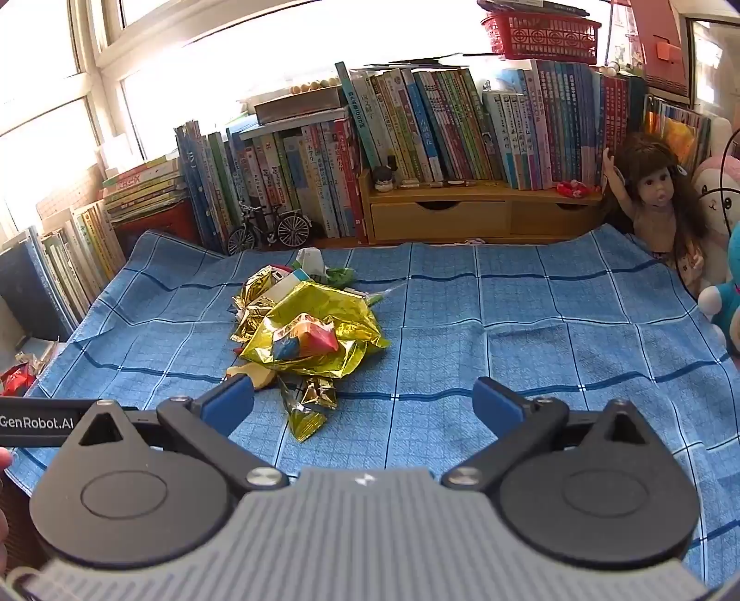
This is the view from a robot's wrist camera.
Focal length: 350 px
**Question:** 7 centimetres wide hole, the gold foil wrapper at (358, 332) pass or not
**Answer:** no

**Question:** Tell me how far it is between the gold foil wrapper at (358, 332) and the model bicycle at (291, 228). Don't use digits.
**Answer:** thirty-four centimetres

